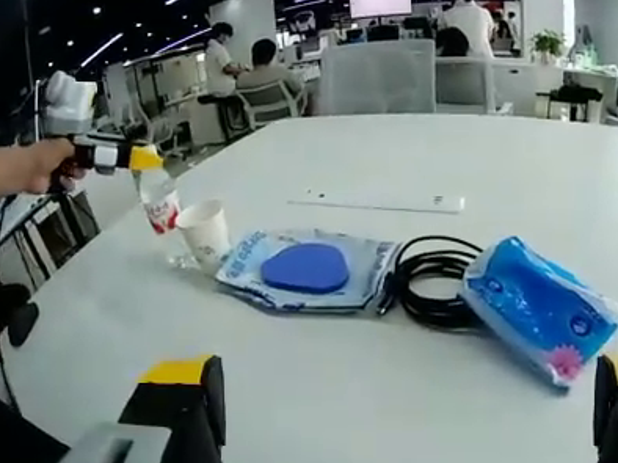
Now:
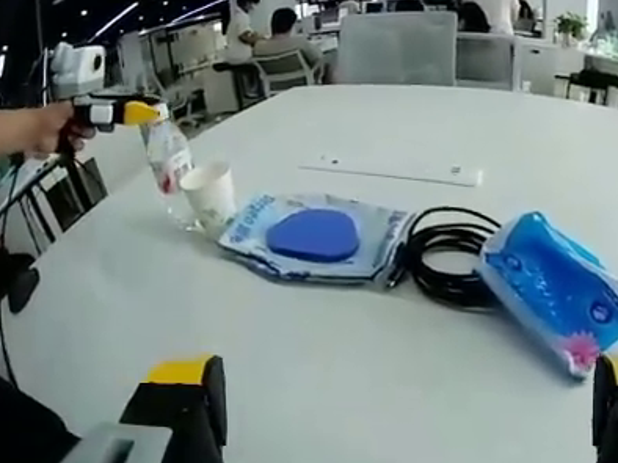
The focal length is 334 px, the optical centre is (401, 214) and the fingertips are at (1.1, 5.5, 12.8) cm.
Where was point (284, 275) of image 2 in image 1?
[280, 307]
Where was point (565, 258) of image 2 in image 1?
[543, 278]
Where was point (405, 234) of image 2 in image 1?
[392, 264]
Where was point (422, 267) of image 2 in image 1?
[409, 294]
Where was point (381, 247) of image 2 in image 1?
[370, 277]
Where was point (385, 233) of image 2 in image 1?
[373, 263]
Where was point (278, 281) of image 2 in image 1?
[274, 313]
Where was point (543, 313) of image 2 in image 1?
[525, 330]
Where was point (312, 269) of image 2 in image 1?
[306, 300]
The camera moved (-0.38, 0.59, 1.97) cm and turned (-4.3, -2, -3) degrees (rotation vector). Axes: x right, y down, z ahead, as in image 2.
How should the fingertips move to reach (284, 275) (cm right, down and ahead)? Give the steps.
Match in image 1: (280, 307)
Lens distortion: small
Corrected for the turn = (280, 307) rotated by (4.3, 2, 3) degrees = (291, 274)
Disparity in x = 291 − 284 = 7 px, too small to triangulate
Depth by eye ≈ 32.7 cm
Right of the camera ≈ -12.2 cm
Down from the camera ≈ 6.4 cm
Offset = (right, down, depth) − fingertips = (-12.2, 6.4, 32.7) − (1.1, 5.5, 12.8) = (-13.3, 0.9, 19.9) cm
Between the fingers? no
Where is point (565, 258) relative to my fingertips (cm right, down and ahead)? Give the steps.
Match in image 1: (543, 278)
Lens distortion: too large to triangulate
Depth by eye ≈ 24.8 cm
Right of the camera ≈ 13.4 cm
Down from the camera ≈ 3.6 cm
Offset = (right, down, depth) − fingertips = (13.4, 3.6, 24.8) − (1.1, 5.5, 12.8) = (12.3, -1.9, 12.0) cm
Between the fingers? no
